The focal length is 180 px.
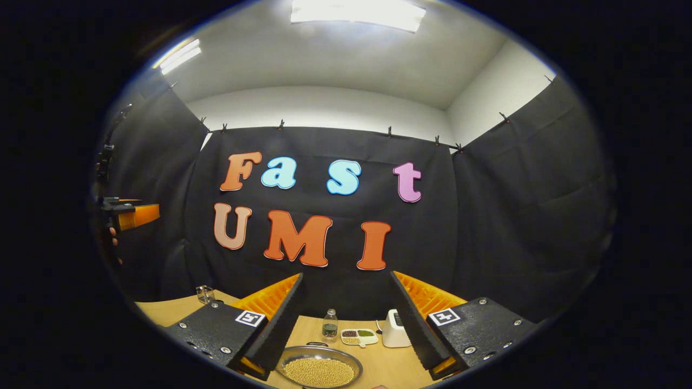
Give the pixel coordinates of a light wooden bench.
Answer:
(389,368)

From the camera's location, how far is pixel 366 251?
34.09 inches

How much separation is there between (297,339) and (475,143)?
4.738ft

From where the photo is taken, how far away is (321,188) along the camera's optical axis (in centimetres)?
93.0

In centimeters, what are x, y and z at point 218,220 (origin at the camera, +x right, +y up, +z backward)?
(-75.4, -6.5, -89.6)

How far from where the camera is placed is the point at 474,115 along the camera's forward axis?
1190mm

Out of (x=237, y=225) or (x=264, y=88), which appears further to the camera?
(x=264, y=88)

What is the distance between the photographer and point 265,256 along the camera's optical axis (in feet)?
2.81

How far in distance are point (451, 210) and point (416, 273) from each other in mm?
441

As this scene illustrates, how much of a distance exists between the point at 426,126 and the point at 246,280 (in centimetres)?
223.4

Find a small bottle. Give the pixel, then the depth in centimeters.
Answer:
(329, 322), 50.2 centimeters

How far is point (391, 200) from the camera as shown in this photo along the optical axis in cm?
91.3

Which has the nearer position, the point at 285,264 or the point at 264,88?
the point at 285,264

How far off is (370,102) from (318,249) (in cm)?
181.2

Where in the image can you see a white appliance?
[392,330]

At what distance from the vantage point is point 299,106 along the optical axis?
1.57 metres

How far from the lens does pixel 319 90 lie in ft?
5.42

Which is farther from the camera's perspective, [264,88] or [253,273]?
[264,88]

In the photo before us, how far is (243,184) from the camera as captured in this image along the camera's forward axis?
3.087 ft

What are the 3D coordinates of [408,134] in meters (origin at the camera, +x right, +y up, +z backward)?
(0.664, 0.878, -1.551)
